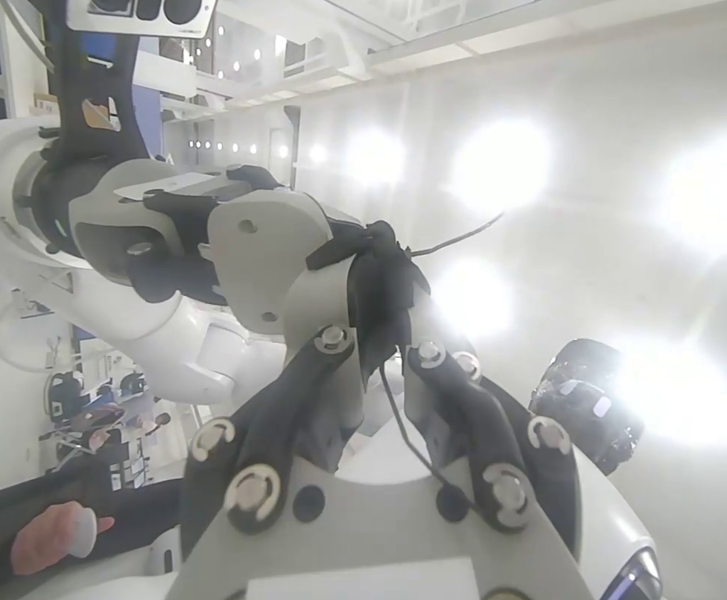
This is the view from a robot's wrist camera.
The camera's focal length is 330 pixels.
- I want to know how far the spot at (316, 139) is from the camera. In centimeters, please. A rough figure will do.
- It's roughly 608 cm from the lens.
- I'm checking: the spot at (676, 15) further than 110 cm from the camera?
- yep
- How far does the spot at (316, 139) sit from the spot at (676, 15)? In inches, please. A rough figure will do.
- They're about 203 in apart.
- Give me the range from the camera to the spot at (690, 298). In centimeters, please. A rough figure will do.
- It's 296 cm away.
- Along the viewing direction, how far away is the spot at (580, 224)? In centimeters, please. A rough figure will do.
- The depth is 349 cm.
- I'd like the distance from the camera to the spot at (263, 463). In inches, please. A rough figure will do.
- Depth: 3 in.
